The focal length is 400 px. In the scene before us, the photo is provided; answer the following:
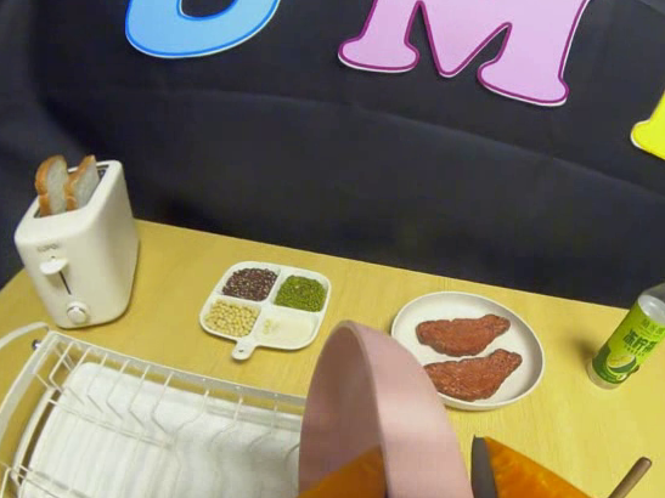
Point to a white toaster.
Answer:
(79,249)

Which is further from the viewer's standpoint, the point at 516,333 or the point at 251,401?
the point at 516,333

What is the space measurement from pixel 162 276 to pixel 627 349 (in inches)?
24.94

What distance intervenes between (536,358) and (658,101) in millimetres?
528

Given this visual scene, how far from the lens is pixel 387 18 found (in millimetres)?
457

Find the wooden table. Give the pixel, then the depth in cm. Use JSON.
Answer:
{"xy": [607, 425], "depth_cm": 34.5}

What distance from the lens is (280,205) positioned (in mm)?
646

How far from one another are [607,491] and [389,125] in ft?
1.991

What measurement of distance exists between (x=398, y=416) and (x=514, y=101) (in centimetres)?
55.3

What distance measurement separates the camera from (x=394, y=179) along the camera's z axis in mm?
597

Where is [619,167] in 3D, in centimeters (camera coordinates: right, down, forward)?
(46.6, -17.5, 53.0)

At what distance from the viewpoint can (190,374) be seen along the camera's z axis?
1.053 ft

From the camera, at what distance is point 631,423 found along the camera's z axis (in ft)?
1.122

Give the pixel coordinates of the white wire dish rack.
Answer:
[133,437]

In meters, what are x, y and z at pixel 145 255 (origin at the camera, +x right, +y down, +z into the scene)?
(-0.303, 0.005, 0.588)

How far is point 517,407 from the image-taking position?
0.379 metres

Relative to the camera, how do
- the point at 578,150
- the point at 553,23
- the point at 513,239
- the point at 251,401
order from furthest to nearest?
the point at 513,239, the point at 578,150, the point at 553,23, the point at 251,401

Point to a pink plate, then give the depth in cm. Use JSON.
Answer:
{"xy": [388, 413], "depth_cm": 10.5}

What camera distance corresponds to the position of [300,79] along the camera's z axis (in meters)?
0.524

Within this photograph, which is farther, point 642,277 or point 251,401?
point 642,277

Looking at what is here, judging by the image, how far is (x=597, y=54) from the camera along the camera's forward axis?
1.411 feet

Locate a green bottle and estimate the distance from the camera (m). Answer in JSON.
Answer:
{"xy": [638, 330], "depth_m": 0.349}

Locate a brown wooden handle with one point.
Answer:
(629, 482)
